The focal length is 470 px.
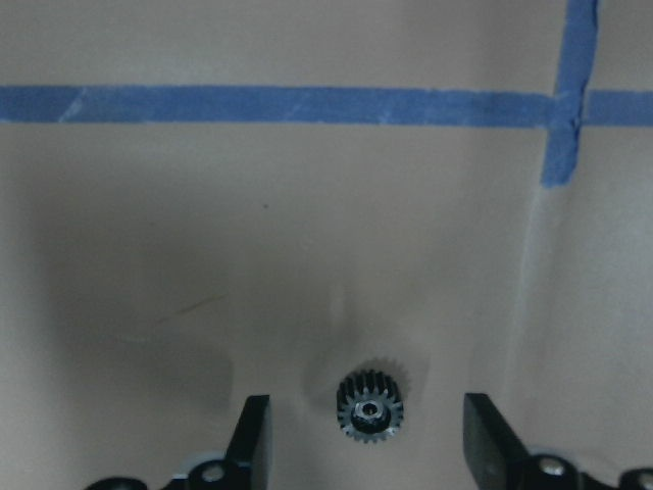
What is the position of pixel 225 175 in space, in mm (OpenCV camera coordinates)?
(-31, -20, 138)

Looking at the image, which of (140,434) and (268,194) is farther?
(140,434)

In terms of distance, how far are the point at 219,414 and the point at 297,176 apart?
0.088m

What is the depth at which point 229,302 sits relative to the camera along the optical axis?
15.0cm

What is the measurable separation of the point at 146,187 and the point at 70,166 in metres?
0.022

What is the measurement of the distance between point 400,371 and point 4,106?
143mm

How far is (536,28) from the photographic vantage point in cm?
12.8

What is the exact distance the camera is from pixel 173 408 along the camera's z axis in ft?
0.534

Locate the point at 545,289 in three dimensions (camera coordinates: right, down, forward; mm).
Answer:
(69, 15, 151)

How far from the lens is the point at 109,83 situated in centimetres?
13.0

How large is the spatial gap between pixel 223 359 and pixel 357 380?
45 millimetres

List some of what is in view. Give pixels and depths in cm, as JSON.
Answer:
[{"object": "bearing gear", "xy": [369, 409], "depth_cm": 16.1}]

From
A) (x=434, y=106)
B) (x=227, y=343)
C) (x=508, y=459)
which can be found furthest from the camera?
(x=227, y=343)

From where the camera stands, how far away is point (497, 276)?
0.150 metres

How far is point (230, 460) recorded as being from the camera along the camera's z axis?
110mm

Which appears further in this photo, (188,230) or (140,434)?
(140,434)

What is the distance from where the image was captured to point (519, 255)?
14.7 centimetres

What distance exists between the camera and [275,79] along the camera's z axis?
0.427 ft
